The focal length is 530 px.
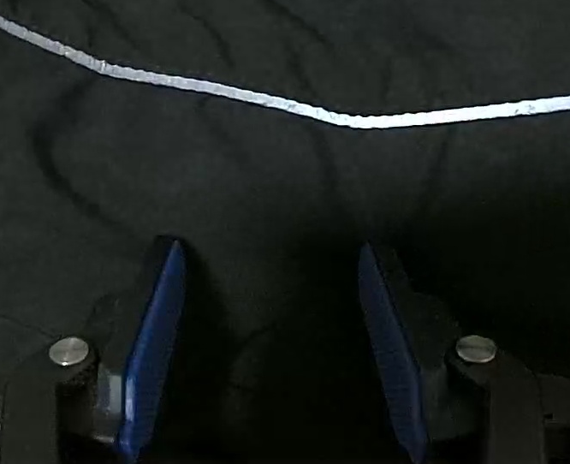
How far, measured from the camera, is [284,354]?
0.115 meters

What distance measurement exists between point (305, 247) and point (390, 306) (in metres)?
0.030

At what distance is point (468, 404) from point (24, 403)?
0.066 metres

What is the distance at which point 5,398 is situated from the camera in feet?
0.227

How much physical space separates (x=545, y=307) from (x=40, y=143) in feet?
0.419

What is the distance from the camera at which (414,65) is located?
123mm

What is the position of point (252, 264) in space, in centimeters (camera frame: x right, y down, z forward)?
(-0.7, 0.7, 11.9)

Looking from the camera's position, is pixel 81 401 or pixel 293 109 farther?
pixel 293 109

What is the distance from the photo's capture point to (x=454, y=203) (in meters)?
0.117

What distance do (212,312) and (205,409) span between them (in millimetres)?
23

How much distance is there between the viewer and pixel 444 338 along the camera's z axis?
8.5 cm

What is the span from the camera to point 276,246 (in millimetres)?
119

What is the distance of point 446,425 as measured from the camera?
0.071m

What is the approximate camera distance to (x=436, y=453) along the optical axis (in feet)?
0.232

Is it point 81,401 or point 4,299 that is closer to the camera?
point 81,401

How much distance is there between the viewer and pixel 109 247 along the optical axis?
12.1 cm

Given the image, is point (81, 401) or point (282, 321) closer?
point (81, 401)

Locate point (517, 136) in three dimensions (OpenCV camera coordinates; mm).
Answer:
(56, -21, 117)

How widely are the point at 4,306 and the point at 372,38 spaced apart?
4.51 inches

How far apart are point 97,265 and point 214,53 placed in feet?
0.198

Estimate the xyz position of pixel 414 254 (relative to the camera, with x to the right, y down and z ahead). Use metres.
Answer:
(0.029, 0.006, 0.117)
